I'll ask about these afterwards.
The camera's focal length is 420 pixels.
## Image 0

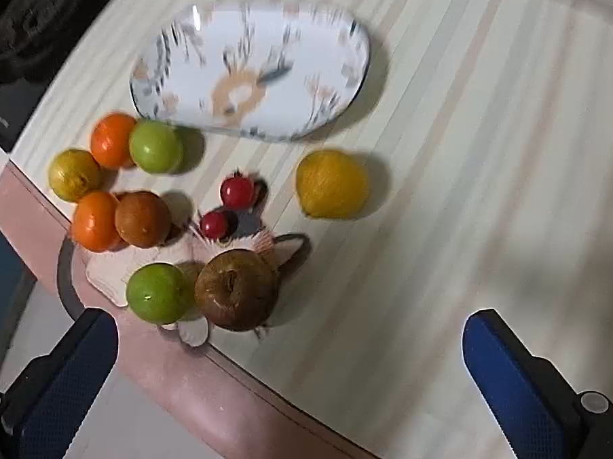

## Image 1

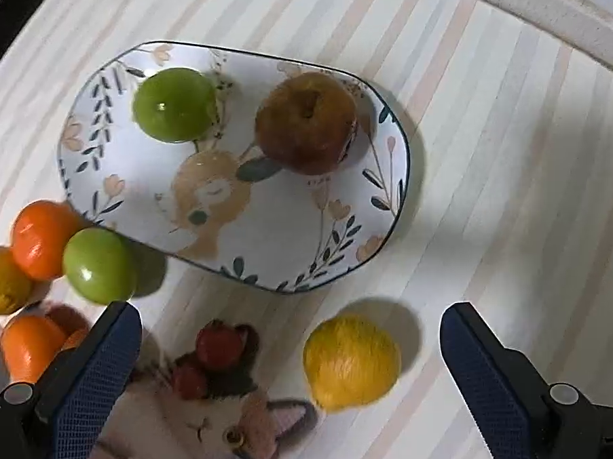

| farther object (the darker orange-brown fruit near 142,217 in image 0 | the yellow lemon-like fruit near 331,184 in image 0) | The darker orange-brown fruit. |
